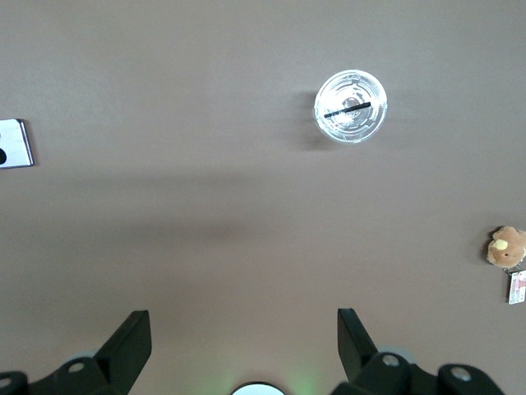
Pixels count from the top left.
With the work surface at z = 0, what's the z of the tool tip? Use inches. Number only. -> 17.4
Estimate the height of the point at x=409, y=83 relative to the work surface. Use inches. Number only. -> 0.0
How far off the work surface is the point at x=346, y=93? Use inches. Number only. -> 5.2
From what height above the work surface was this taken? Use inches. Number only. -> 23.2
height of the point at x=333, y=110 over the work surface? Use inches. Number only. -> 5.1
